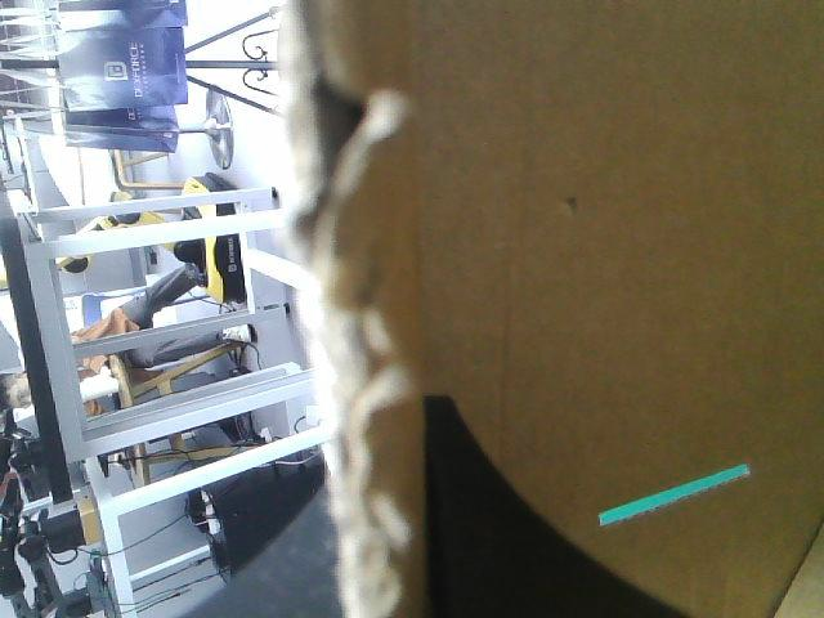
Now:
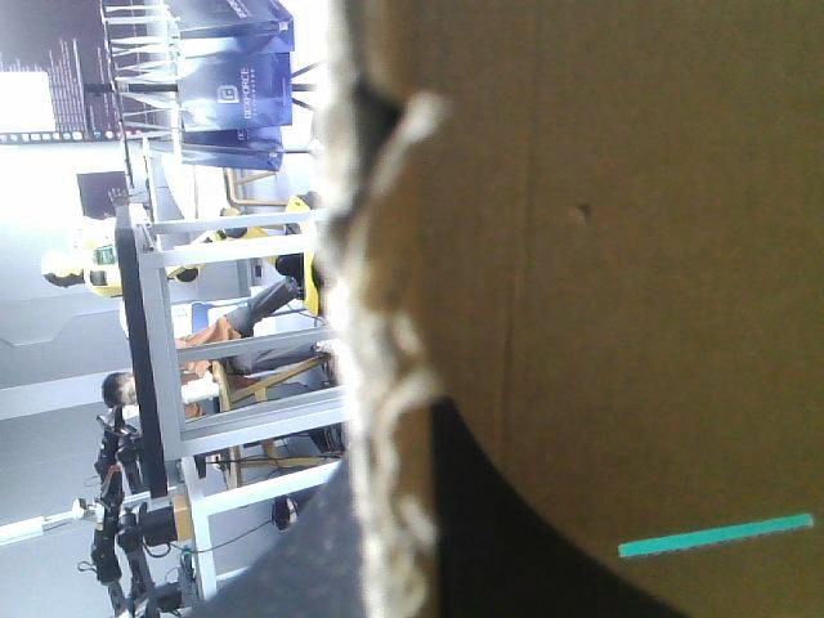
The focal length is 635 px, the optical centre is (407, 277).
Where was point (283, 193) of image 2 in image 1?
[178, 175]
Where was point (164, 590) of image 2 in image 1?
[72, 597]
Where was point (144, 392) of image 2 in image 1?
[40, 392]
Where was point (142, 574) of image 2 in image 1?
[48, 583]
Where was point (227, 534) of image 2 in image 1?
[139, 533]
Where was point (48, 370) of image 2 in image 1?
out of view
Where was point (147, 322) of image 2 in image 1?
[38, 318]
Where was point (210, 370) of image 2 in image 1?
[107, 365]
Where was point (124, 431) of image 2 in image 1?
[16, 436]
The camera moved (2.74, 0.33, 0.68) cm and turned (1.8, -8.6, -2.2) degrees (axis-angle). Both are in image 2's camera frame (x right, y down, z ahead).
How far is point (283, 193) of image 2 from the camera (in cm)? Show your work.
In image 1: (178, 175)
Lens distortion: small
With the camera's turn undone = (178, 175) rotated by (-1.8, 8.6, 2.2) degrees = (285, 193)
Shift in x = 285 - 283 = 2 px, too small to triangulate
Depth by eye ~ 490.5 cm
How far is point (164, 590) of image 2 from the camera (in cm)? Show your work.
In image 1: (72, 597)
Lens distortion: small
With the camera's turn undone = (72, 597) rotated by (-1.8, 8.6, 2.2) degrees = (170, 590)
Shift in x = 170 - 164 = 6 px, too small to triangulate
Depth by eye ~ 272.6 cm
